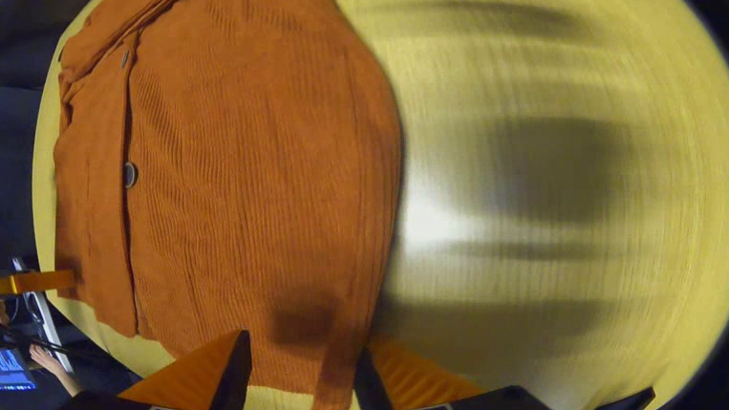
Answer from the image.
Checking: how far is the spot at pixel [107, 33] from my camera right now?
7.7 in
What's the z-distance of the spot at pixel [218, 361] from the camera?
3.9 in
The spot at pixel [218, 361] to the spot at pixel [457, 191], how far?
5.1 in
Along the viewing direction, how far away is the spot at pixel [259, 285]?
6.0 in
Work out whether the spot at pixel [457, 191] or the spot at pixel [163, 360] is the more distant one.
the spot at pixel [163, 360]
